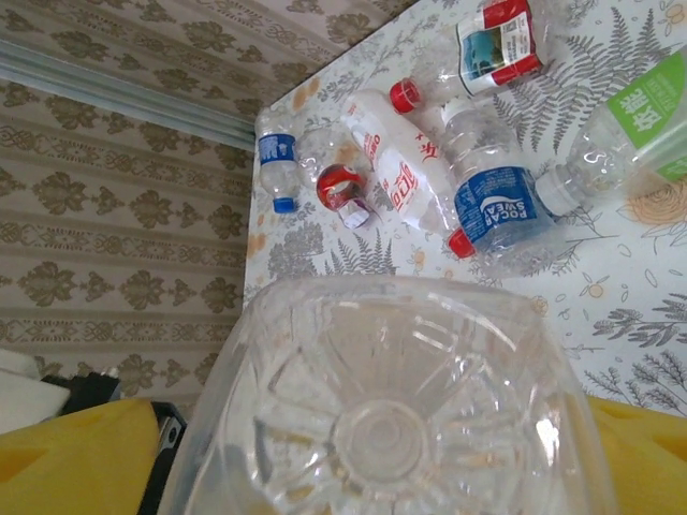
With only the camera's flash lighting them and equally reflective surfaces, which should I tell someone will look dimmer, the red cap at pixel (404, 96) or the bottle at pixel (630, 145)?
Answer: the red cap
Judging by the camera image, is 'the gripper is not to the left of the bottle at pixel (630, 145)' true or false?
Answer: false
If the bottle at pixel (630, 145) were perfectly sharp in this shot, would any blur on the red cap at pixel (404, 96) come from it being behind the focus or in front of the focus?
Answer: behind the focus
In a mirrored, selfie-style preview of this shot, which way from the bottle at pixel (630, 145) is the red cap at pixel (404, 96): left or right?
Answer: right
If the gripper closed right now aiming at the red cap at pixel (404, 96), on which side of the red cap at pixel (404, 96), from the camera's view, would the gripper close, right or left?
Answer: left
